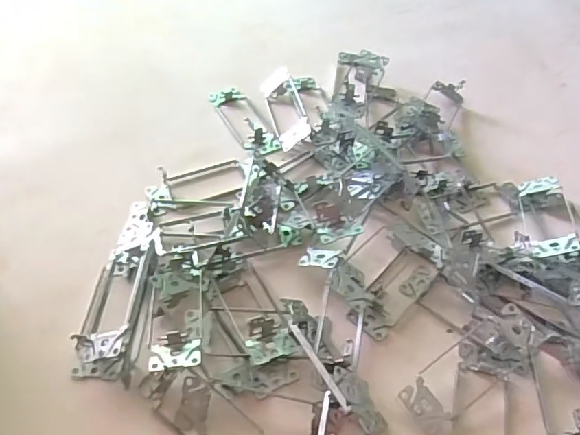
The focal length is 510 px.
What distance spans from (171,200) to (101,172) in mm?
81

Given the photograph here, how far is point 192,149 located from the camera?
49.7 centimetres

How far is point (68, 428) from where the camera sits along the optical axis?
33.3 centimetres

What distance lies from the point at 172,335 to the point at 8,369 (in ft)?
0.391

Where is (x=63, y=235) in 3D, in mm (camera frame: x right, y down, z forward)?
(-190, 15, 428)

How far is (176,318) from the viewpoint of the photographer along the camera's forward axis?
15.06 inches

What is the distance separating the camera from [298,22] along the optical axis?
62.7 centimetres

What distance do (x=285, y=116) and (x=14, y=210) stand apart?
267 millimetres

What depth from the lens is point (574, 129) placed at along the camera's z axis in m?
0.532

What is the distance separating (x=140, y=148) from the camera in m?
0.497

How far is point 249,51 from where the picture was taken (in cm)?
58.9

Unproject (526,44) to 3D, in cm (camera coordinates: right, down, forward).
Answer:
(28.8, -21.1, 62.2)

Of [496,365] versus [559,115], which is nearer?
[496,365]

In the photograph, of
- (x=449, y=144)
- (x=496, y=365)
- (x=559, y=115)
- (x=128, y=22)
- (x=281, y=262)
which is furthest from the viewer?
(x=128, y=22)

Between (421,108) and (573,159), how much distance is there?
0.156 meters

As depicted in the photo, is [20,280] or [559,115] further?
[559,115]

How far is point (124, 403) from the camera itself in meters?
0.342

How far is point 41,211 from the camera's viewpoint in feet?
1.459

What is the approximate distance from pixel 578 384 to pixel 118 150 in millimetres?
433

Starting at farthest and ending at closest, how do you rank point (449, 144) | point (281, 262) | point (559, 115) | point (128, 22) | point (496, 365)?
point (128, 22), point (559, 115), point (449, 144), point (281, 262), point (496, 365)

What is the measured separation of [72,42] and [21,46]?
0.186ft

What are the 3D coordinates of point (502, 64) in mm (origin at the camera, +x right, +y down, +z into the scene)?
(247, -178, 596)

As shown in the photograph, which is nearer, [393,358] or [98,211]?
[393,358]
